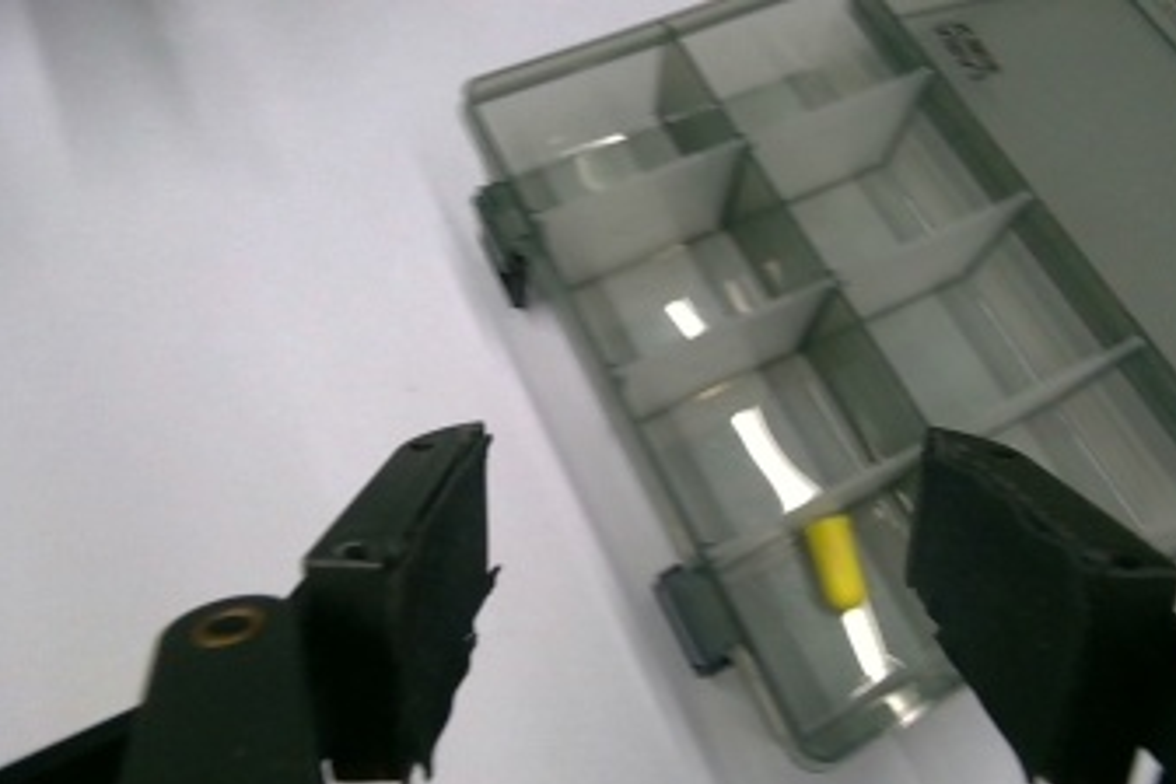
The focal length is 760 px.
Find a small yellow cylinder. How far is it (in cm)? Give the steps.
Pixel: (831, 533)
Edges: (826, 520), (847, 605)
Apparent span = sqrt((847 - 826)^2 + (605 - 520)^2) = 88 px
True span: about 2.2 cm
Depth = focal length * true span / apparent span = 760 * 2.2 / 88 = 19.0 cm
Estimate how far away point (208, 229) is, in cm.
24.3
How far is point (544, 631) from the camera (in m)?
0.202
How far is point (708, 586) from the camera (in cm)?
17.2
